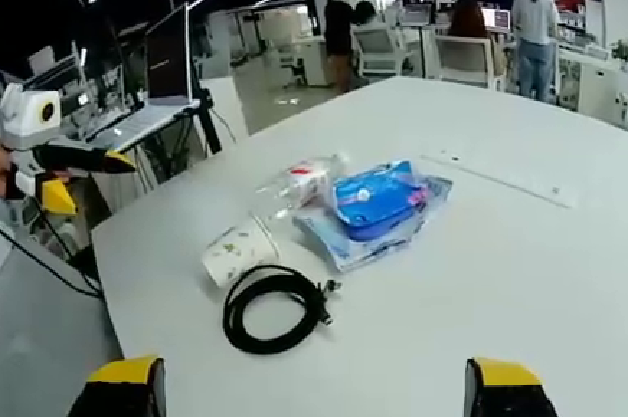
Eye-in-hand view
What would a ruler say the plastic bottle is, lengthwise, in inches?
6.7
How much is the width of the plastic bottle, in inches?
2.3
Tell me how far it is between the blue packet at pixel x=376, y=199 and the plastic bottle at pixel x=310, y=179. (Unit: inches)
4.0
